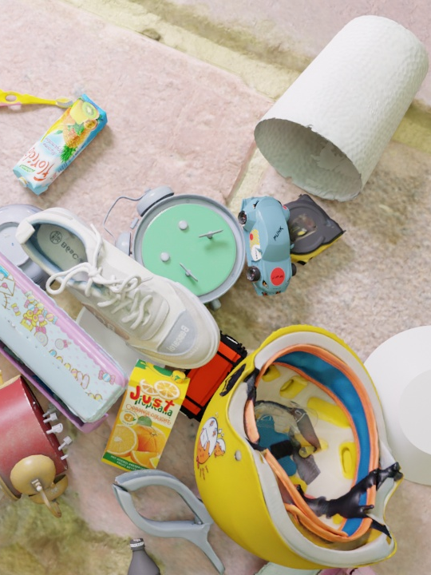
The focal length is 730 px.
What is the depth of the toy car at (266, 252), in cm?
77.9
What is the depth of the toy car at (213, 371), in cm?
80.4
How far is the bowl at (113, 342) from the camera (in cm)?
81.9
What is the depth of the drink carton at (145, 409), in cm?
77.6
